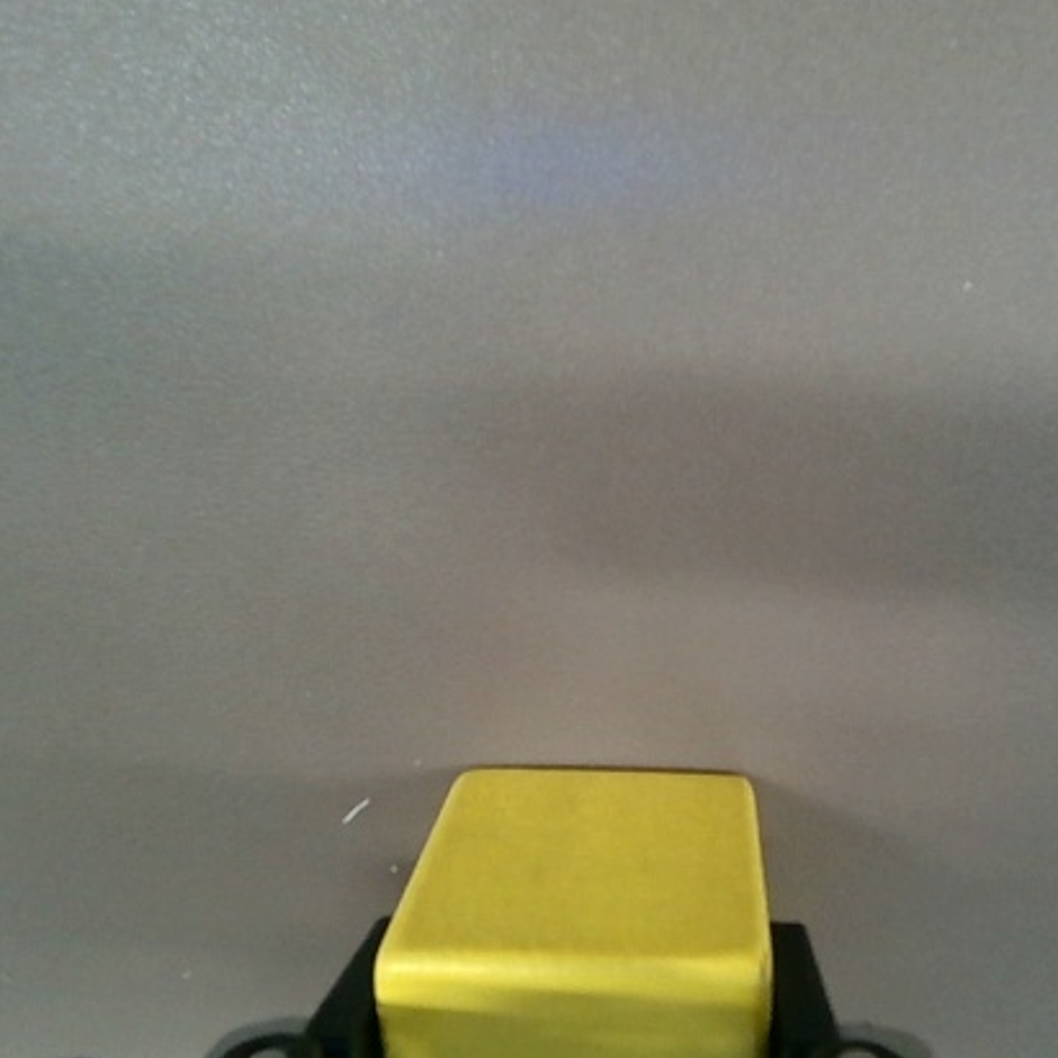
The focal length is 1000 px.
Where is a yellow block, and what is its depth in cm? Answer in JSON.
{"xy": [572, 964], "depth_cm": 12.3}
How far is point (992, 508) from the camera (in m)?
0.15
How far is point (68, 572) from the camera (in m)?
0.16
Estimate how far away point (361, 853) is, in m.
0.17
